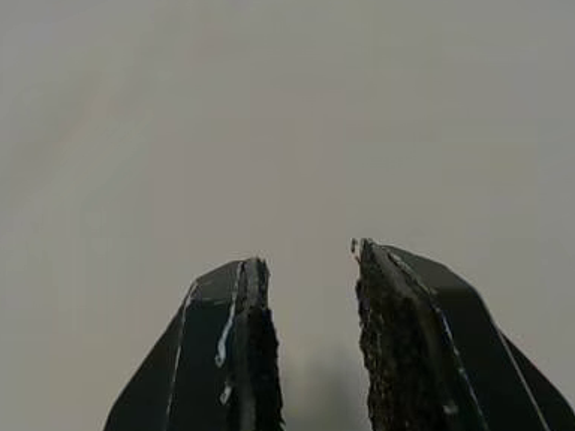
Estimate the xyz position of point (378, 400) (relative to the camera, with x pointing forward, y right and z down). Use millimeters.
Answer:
(95, 14, 29)

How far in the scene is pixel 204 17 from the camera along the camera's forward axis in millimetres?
361

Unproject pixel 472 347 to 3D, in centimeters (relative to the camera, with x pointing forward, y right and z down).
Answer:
(7.0, 2.1, 1.5)

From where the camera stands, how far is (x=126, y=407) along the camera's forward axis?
67mm

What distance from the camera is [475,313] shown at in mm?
74

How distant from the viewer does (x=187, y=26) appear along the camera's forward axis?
35.9 cm

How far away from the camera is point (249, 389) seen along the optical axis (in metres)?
0.068

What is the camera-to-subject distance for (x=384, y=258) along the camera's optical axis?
3.75 inches

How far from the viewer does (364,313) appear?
0.356 feet

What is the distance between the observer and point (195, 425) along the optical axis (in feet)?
0.206

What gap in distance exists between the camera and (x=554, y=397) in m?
0.067
